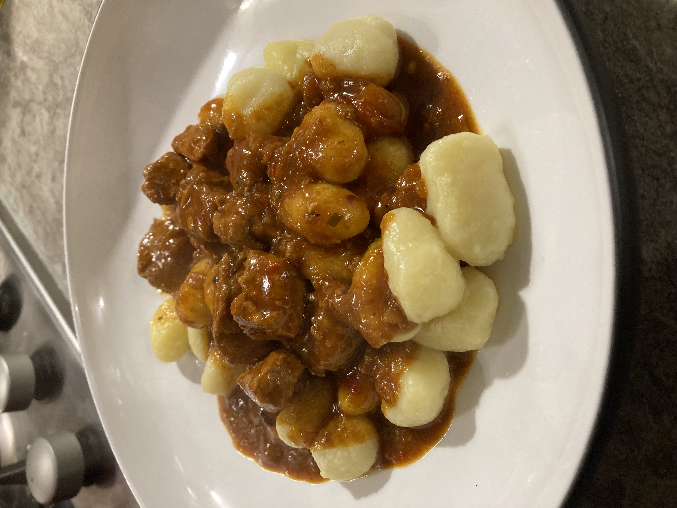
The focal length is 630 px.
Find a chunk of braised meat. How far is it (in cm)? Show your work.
Position in the image: (223, 316)
Opposite edges: (219, 262), (244, 364)
Size in pixels = √((244 − 219)² + (364 − 262)²) = 105 px
Real size ≈ 4.1 cm
Depth = focal length × real size / size in pixels = 630 × 4.1 / 105 = 24.6 cm
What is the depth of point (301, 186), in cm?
22.5
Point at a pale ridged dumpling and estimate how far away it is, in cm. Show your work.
Position in the image: (469, 197)
Opposite edges: (451, 135), (488, 263)
Size in pixels = √((488 − 451)² + (263 − 135)²) = 133 px
Real size ≈ 4.2 cm
Depth = focal length × real size / size in pixels = 630 × 4.2 / 133 = 19.9 cm
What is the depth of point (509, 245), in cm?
20.3
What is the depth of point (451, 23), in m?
0.219
